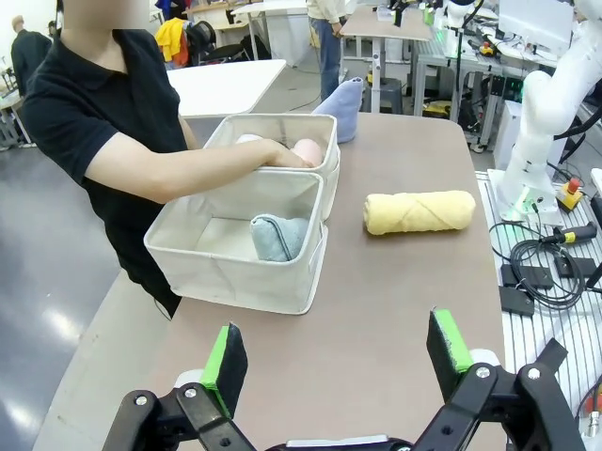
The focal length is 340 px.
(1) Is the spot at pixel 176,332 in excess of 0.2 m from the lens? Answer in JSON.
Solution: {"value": true}
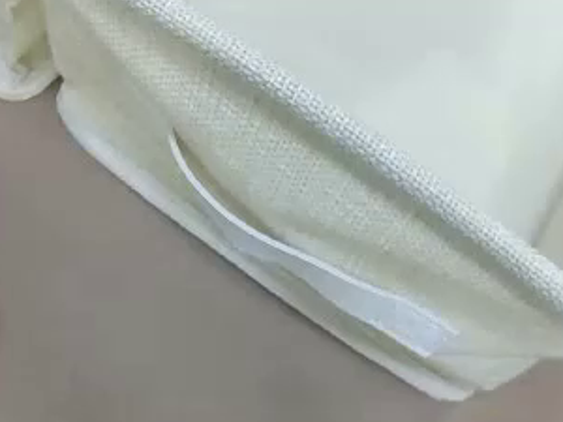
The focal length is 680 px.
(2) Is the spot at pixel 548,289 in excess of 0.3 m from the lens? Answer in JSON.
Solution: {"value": false}
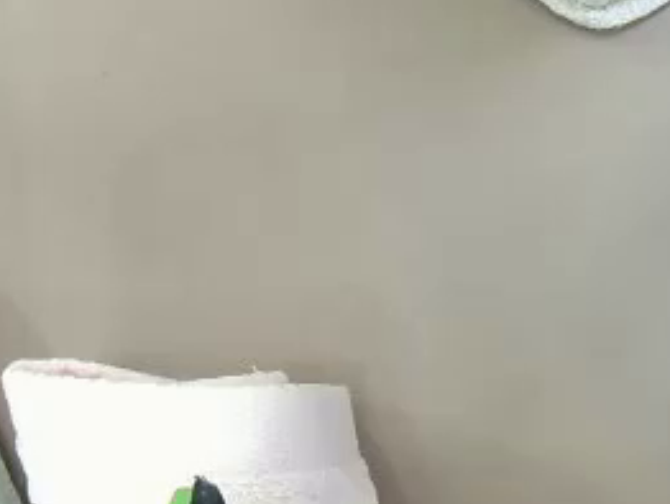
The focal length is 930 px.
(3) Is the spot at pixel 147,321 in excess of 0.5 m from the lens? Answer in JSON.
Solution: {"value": false}
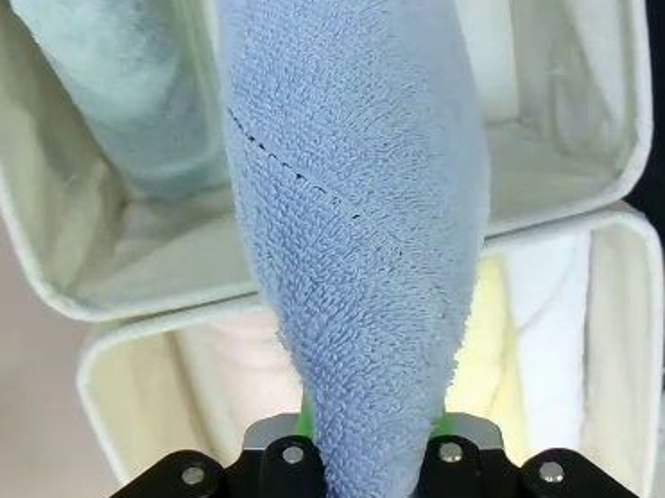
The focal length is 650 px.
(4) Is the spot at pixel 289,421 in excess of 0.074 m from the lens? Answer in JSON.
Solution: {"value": true}
